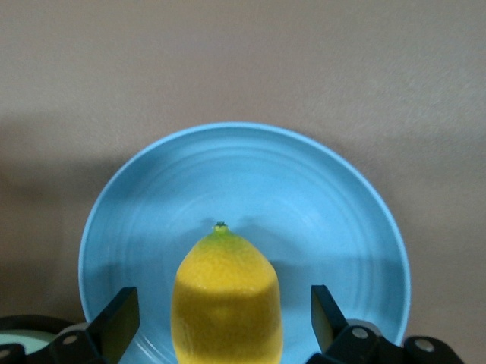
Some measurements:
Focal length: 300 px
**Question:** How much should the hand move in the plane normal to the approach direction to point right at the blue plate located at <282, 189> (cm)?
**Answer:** To center the blue plate located at <282, 189> on the tool axis, the gripper moves 3.4 centimetres to the right and 5.4 centimetres up.

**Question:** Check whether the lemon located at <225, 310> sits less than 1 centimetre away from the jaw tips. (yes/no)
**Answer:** no

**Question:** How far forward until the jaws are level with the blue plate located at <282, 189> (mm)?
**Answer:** It's 20 millimetres.

